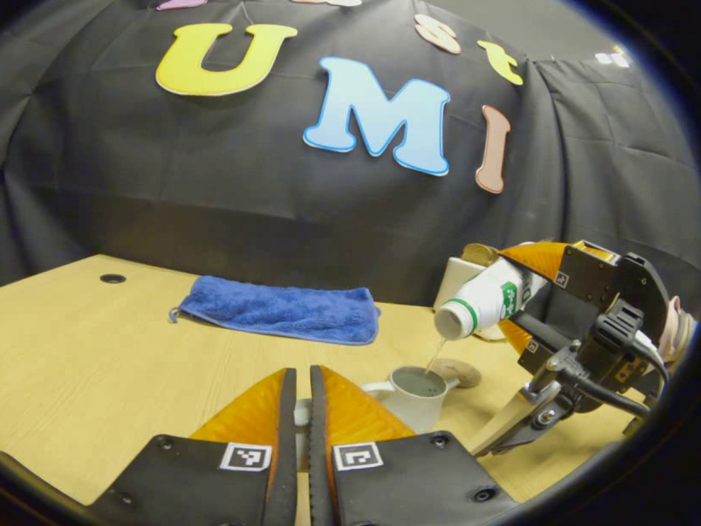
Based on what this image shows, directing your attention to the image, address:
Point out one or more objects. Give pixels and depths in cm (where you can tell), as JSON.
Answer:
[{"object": "tilted bottle", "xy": [481, 305]}, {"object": "light wooden table", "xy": [74, 364]}, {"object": "teapot", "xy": [417, 395]}, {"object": "coaster", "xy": [458, 372], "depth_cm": 38.4}, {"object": "towel", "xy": [280, 312], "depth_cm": 44.8}]

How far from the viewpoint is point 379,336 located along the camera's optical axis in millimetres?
502

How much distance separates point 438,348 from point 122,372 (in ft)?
1.631

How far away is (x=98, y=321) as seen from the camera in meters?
0.256

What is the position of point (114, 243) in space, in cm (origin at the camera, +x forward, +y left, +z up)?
(50.4, 58.2, 5.0)

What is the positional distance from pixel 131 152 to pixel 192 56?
325 millimetres

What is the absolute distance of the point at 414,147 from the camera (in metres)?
0.666

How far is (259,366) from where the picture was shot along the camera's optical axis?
12.11 inches

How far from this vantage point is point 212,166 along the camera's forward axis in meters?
0.533

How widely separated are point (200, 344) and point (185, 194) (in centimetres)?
41.1

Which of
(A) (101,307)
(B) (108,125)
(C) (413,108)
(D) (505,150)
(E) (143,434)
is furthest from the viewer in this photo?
(D) (505,150)

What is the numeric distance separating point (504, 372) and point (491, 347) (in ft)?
0.400

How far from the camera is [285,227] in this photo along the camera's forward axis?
62.3cm

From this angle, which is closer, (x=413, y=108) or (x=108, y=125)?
(x=108, y=125)

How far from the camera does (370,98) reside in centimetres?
61.2

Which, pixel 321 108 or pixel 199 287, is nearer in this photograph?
pixel 199 287

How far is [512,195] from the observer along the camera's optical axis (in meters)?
0.808

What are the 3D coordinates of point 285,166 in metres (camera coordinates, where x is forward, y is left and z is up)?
(0.588, 0.145, 0.253)
